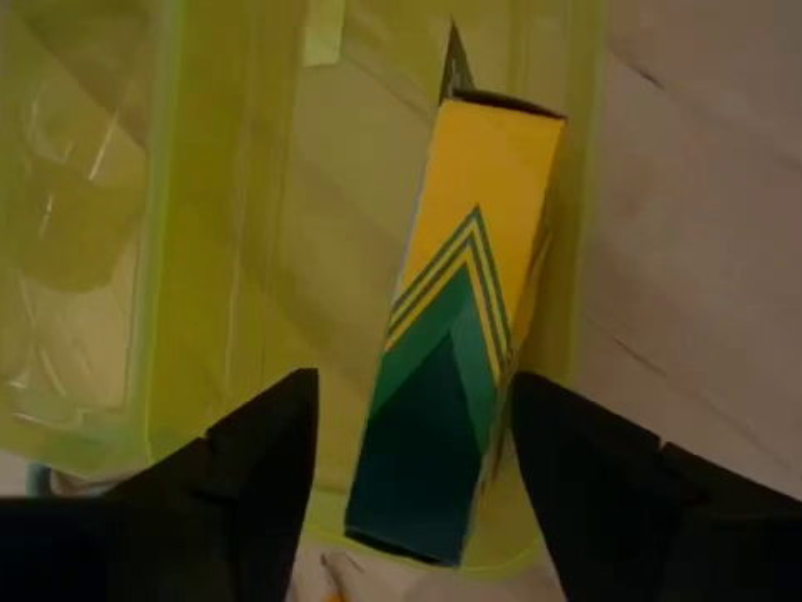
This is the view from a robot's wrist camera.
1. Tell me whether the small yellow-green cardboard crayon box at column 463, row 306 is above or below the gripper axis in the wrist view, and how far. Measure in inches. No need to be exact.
1 inch up.
